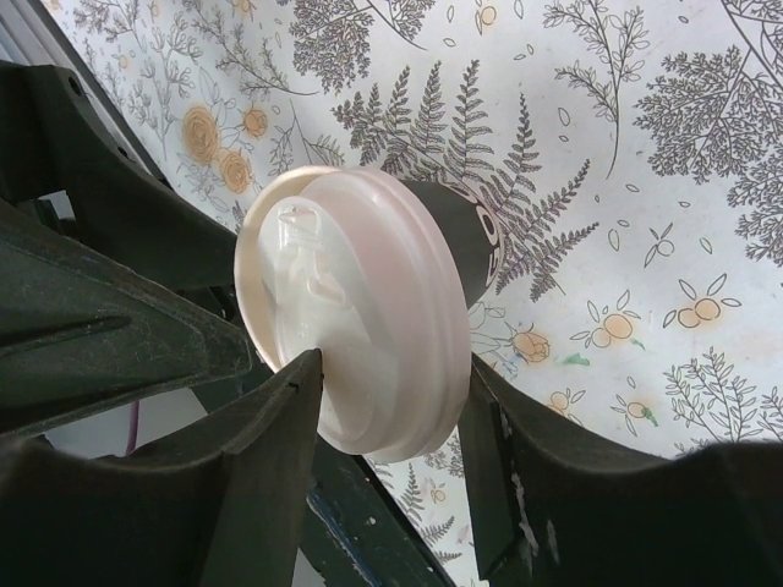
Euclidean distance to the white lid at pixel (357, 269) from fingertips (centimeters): 4.1
